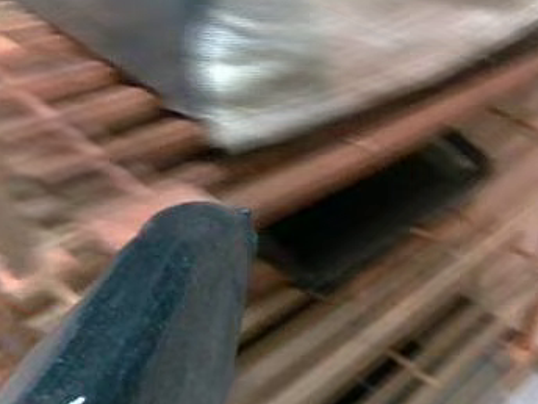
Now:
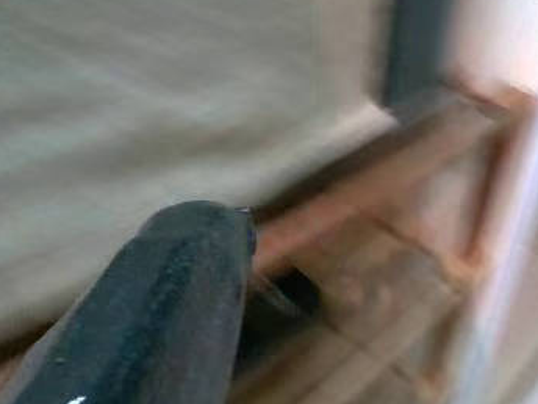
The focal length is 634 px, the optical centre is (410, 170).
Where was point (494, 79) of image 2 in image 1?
out of view
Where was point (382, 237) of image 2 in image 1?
[517, 132]
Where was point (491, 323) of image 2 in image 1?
out of view
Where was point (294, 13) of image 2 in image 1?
out of view
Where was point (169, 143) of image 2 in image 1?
out of view
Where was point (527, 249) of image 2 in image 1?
out of view
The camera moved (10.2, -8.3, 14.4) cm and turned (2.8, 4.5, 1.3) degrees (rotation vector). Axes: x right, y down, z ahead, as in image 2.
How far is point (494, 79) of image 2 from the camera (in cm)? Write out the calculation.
In image 1: out of view, so can't triangulate
Depth by eye: about 56.5 cm
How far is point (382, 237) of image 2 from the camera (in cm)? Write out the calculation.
In image 1: (517, 132)
Lens distortion: small
Corrected for the turn = (517, 132) rotated by (-2.8, -4.5, -1.3) degrees = (466, 161)
Shift in x = 466 - 382 = 84 px
Pixels from centre = 466 - 410 = 56 px
Depth = (focal length * move right - pixels from centre * move ahead) / shift = (634 * 10.2 - 56 * 14.4) / 84 = (6466.8 - 806.4) / 84 = 5660.4 / 84 = 67.4 cm
